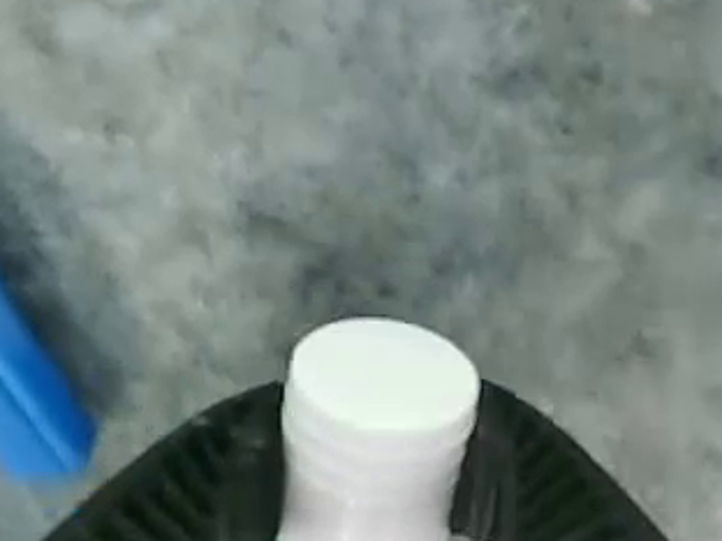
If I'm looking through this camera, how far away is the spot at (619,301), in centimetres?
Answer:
12.2 cm
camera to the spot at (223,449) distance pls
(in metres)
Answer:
0.116 m
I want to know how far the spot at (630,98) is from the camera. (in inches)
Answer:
4.3 in
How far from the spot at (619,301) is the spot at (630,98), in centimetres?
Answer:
2.5 cm
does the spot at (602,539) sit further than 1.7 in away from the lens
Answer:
yes
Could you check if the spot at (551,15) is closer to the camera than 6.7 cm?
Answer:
no
